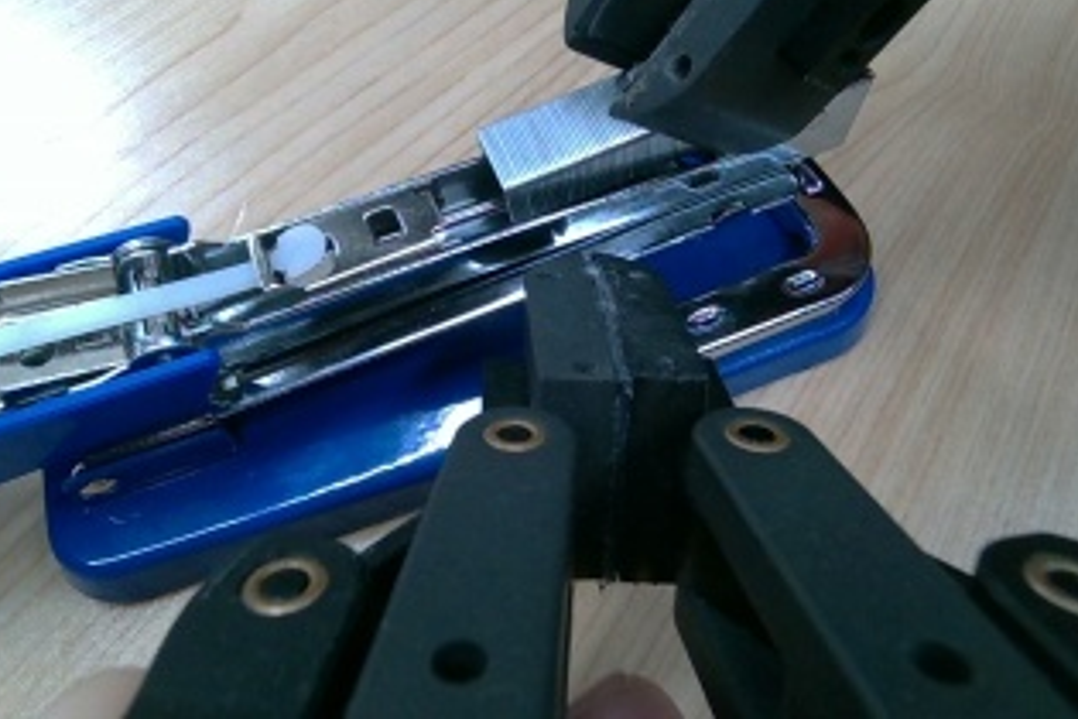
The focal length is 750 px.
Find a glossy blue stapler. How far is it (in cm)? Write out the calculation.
Position in the image: (227, 385)
Edge pixels: (297, 222), (384, 514)
Size in the image = √((384 − 297)² + (514 − 222)²) = 305 px
Physical size ≈ 4.3 cm
Depth = focal length × physical size ÷ size in the image = 750 × 4.3 ÷ 305 = 10.6 cm
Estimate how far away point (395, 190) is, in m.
0.105
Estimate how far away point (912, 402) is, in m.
0.122
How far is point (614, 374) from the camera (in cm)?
6.4
